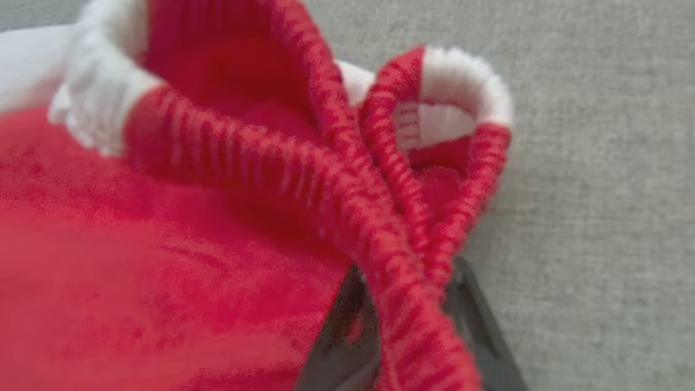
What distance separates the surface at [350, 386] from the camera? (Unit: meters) Around 0.075 m.
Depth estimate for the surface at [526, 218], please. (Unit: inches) Looks like 4.2 in.
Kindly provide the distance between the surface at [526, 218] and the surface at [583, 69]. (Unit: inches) Around 1.7 in.
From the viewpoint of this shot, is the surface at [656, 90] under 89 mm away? no
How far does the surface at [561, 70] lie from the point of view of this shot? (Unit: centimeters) Maybe 12.9 cm.
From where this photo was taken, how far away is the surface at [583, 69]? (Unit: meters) About 0.127 m from the camera.
